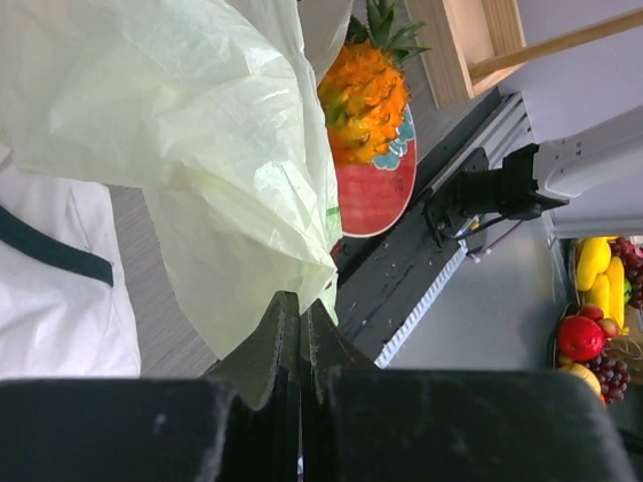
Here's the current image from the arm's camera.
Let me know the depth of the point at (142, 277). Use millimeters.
345 millimeters
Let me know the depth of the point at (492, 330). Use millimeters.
741 millimeters
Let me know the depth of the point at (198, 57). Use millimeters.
148 millimeters
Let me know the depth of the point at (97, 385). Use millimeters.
34 millimeters
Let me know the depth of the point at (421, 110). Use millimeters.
625 millimeters
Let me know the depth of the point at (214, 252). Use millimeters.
150 millimeters
